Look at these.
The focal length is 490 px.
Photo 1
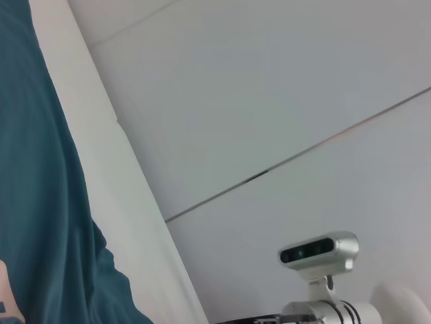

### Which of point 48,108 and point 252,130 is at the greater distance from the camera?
Point 252,130 is further away.

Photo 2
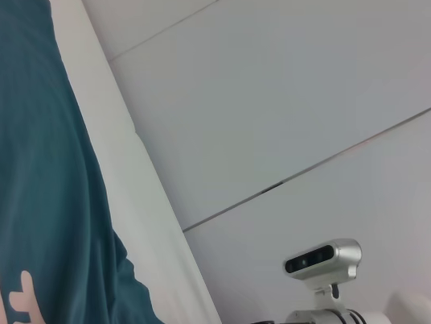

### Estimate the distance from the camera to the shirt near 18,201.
The shirt near 18,201 sits about 350 mm away.

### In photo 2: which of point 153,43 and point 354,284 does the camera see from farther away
Looks like point 153,43.

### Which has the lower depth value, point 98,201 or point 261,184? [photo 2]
Point 98,201 is the nearer one.

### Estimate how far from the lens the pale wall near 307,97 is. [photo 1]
That's 888 mm.

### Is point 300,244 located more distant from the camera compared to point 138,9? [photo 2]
nope

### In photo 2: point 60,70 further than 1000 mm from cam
nope

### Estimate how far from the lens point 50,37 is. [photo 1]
I'd estimate 724 mm.

